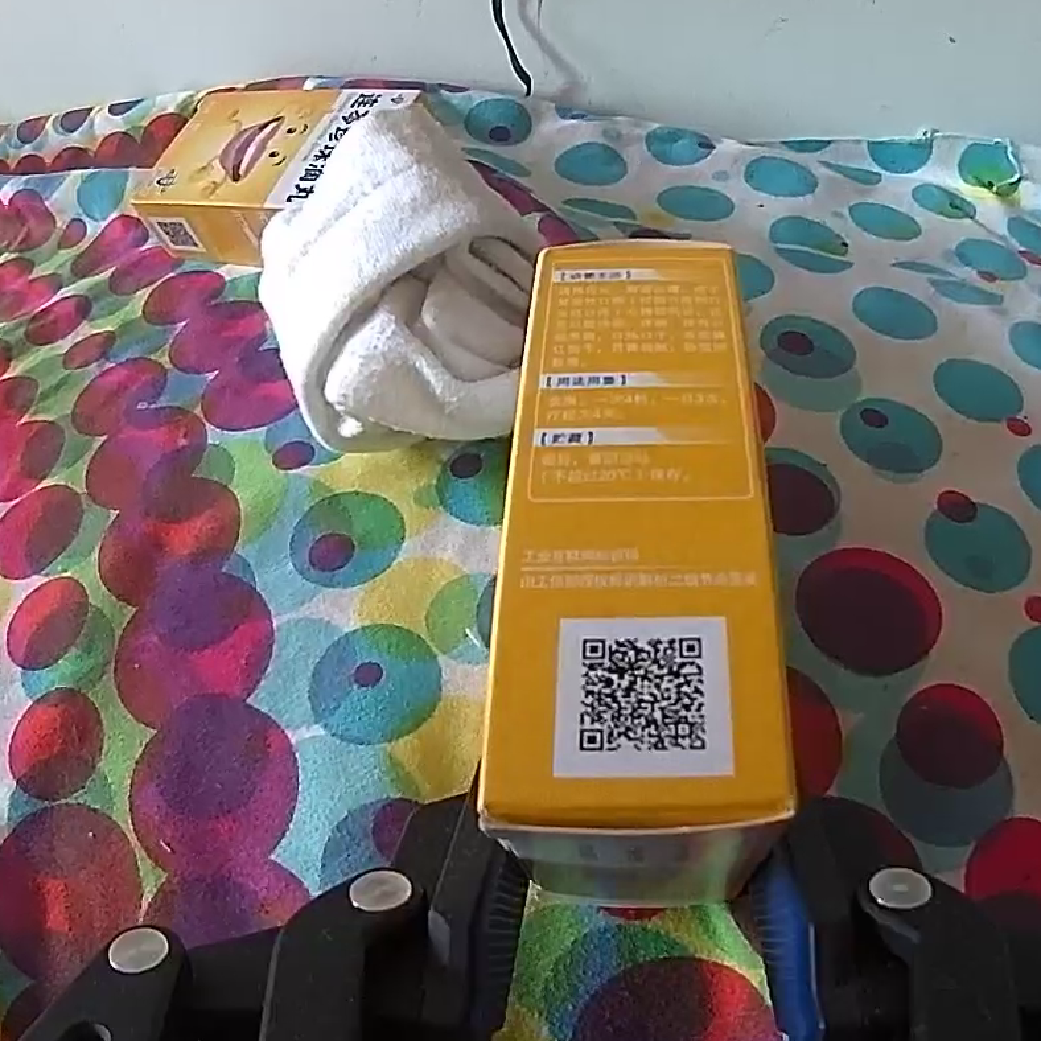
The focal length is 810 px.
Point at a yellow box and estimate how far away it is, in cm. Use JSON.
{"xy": [640, 720], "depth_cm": 7.7}
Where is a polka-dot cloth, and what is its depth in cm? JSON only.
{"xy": [45, 649], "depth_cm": 13.5}
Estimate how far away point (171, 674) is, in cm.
13.5
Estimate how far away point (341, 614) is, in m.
0.145
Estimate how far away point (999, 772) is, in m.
0.127
